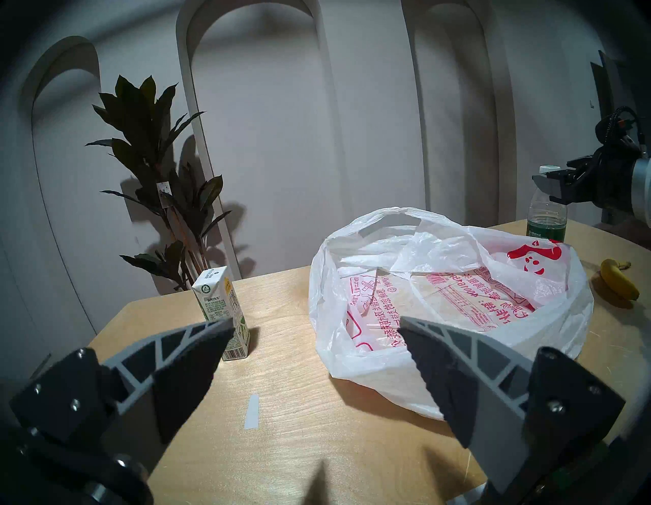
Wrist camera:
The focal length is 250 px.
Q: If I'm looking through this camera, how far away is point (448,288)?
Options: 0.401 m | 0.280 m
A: 0.401 m
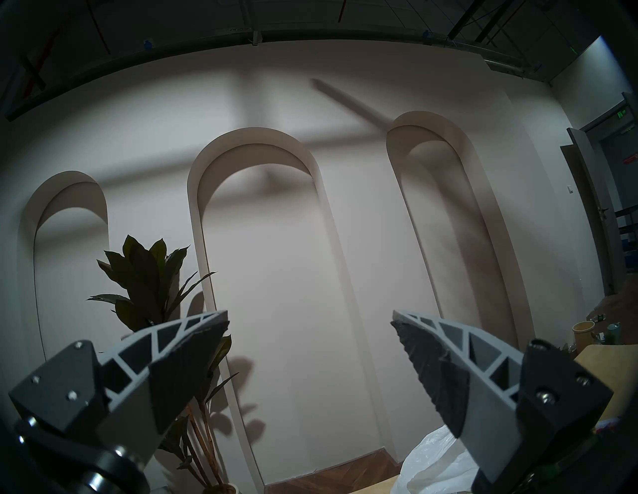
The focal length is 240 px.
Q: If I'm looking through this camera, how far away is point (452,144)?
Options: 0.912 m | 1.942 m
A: 1.942 m
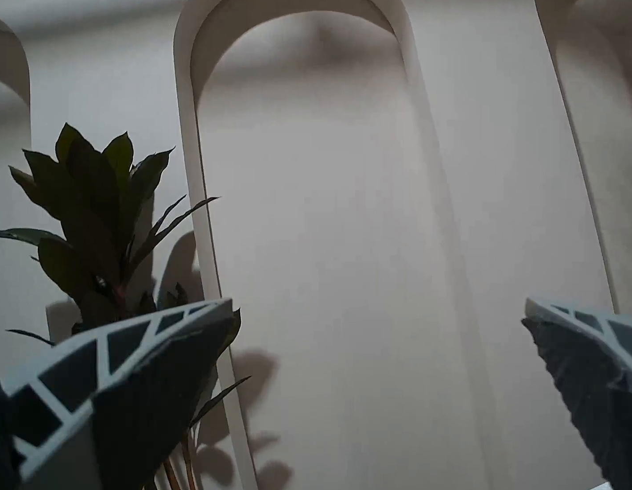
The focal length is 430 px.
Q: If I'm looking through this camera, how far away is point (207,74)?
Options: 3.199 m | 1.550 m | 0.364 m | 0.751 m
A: 1.550 m
